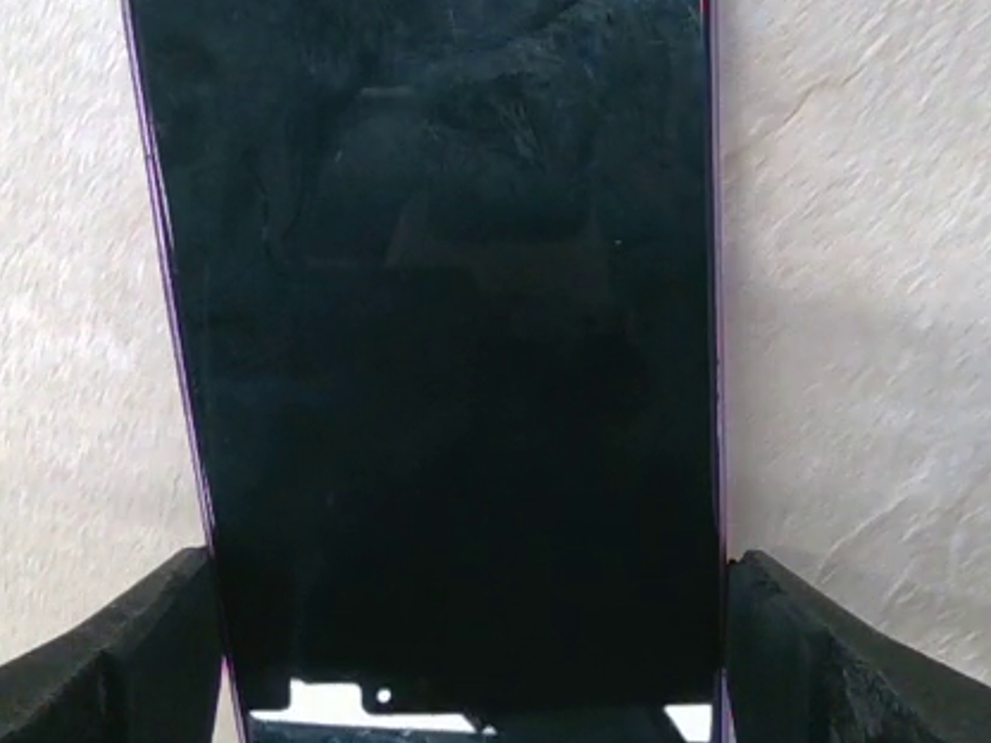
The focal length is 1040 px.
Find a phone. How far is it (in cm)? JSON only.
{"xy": [422, 63], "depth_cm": 12.4}
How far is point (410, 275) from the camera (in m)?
0.131
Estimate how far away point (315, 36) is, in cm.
12.4
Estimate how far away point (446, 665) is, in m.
0.145
